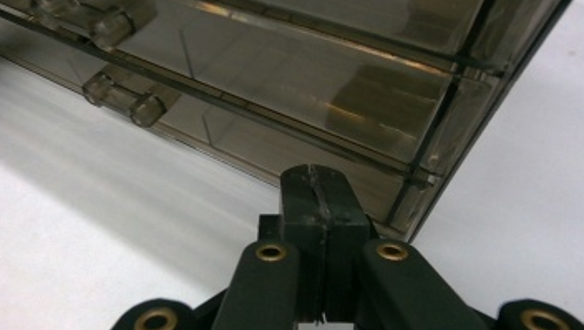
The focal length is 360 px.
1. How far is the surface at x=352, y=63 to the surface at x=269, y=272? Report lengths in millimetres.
About 49 millimetres apart.
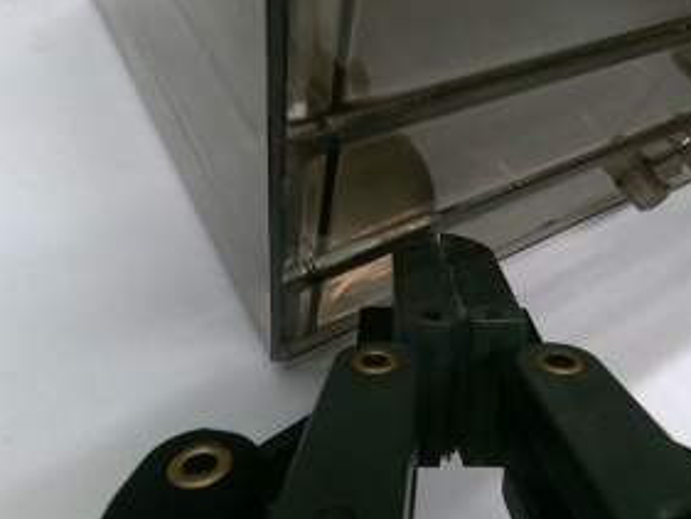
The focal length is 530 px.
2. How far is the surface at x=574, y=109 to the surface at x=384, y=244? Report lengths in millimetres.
About 41 millimetres apart.
